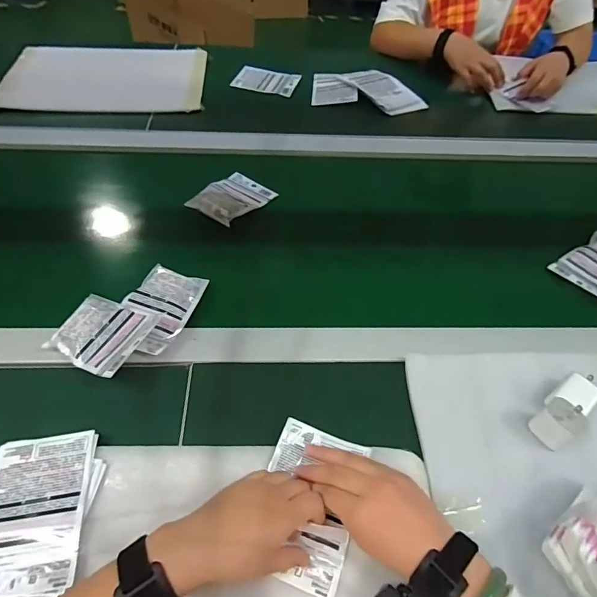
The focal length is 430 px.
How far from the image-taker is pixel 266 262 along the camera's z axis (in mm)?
884

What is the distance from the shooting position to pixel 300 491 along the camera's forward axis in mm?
386

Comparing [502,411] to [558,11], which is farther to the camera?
[558,11]

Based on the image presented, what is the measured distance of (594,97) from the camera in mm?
1021

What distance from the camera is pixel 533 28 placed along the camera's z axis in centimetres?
106.8

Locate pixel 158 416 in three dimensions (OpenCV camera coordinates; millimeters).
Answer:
(-158, 133, 480)

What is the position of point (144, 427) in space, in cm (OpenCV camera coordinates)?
(-16.9, 14.2, 47.0)

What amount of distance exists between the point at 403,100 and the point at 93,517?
89.6 cm

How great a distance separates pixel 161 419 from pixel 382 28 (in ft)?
3.468

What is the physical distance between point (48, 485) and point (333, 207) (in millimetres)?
672

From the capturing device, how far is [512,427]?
499mm

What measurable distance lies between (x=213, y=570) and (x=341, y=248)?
2.155 ft

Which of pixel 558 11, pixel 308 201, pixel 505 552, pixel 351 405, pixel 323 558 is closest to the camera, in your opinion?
pixel 323 558

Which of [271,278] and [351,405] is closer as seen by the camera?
[351,405]

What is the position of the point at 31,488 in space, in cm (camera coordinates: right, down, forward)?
(-26.3, 18.7, 42.0)

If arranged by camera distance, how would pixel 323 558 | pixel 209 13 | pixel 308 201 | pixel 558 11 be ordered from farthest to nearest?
pixel 209 13 → pixel 558 11 → pixel 308 201 → pixel 323 558

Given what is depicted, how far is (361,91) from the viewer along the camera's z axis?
910mm

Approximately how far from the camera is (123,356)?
0.480m

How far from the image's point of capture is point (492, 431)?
512 mm

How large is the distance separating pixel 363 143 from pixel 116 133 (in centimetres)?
48.2

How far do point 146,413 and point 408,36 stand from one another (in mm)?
1015

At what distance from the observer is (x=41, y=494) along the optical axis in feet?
1.371

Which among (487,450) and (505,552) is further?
(487,450)
